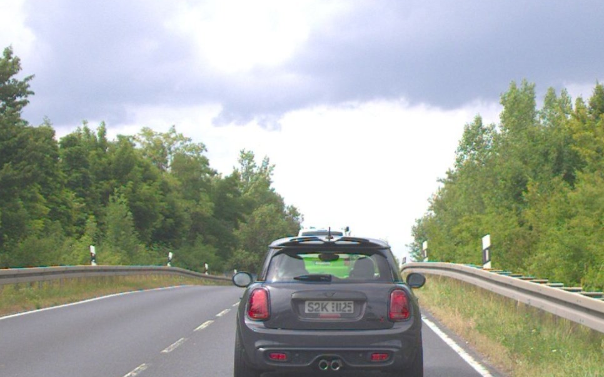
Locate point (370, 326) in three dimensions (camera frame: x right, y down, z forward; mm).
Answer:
(602, 1202, 18745)

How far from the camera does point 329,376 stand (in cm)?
1903

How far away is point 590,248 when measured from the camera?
41542mm

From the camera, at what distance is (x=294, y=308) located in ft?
61.5

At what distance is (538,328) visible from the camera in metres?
26.8

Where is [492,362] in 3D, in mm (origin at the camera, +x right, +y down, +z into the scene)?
(2089, 1896, 23416)

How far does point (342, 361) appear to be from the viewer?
1924cm

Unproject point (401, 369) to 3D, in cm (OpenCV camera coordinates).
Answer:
(87, 157, 1867)

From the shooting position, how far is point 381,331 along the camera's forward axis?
737 inches

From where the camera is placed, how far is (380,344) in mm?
18663

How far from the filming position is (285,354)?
18683 millimetres

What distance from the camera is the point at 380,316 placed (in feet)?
61.4
